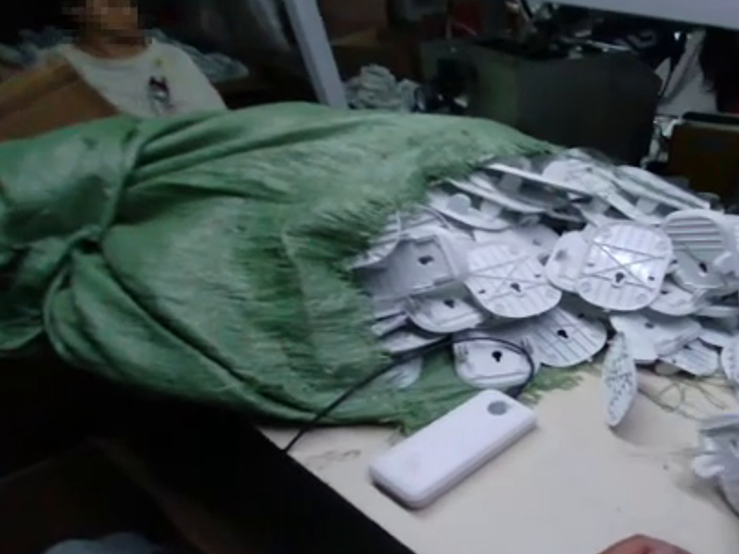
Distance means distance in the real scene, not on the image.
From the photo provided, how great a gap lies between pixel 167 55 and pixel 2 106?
119.8 cm

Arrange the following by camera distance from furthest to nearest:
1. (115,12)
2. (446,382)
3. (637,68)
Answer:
(115,12), (637,68), (446,382)

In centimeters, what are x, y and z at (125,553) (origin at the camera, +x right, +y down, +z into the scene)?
(-38.4, 61.7, 112.4)

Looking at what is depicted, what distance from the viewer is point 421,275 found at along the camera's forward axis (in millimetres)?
619

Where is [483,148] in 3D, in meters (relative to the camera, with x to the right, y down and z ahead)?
(0.124, -0.187, 0.662)

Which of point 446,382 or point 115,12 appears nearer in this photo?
point 446,382

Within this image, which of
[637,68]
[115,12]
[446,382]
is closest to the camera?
[446,382]

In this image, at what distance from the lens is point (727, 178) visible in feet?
2.933

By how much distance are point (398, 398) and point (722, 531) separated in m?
0.332

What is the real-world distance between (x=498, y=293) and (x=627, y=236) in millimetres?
162

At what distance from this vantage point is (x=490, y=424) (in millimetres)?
518

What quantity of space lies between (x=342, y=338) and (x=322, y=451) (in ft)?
0.455

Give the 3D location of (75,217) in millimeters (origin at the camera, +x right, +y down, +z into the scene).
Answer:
(-260, -69, 718)

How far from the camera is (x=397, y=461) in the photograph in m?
0.504

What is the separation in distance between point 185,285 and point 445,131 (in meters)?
0.327

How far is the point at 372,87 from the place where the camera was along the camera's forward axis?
275.1 cm

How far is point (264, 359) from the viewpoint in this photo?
0.595 metres

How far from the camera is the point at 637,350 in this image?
1.654ft

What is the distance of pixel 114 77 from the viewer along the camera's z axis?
1.976 metres

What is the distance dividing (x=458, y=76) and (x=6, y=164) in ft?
1.706

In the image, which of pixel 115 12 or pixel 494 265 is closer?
pixel 494 265

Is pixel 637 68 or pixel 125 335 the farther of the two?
pixel 637 68

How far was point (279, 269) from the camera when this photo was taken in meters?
0.619
